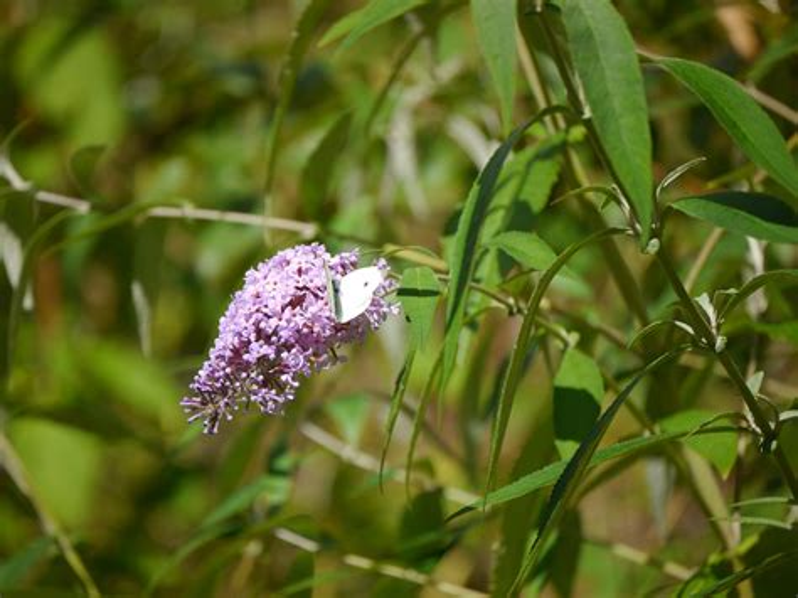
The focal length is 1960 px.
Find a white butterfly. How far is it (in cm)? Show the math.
Pixel: (352, 292)
Opposite edges: (334, 310), (377, 268)
Apparent span = √((377 - 334)² + (310 - 268)²) = 60 px
Physical span ≈ 2.6 cm
Depth = focal length · physical span / apparent span = 1960 · 2.6 / 60 = 84.9 cm
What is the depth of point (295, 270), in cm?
87.0
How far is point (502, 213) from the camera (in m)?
0.998
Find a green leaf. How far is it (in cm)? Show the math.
Pixel: (472, 241)
Opposite edges: (441, 386), (542, 110)
Apparent span = √((542 - 441)² + (386 - 110)²) = 294 px
Physical span ≈ 12.3 cm
Depth = focal length · physical span / apparent span = 1960 · 12.3 / 294 = 82.0 cm
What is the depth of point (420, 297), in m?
0.850
